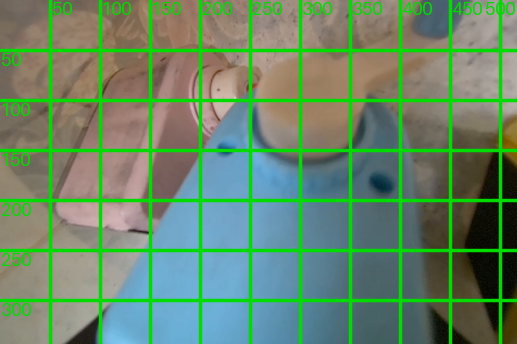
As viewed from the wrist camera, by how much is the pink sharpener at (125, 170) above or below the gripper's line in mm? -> up 38
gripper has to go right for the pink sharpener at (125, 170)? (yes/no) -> no
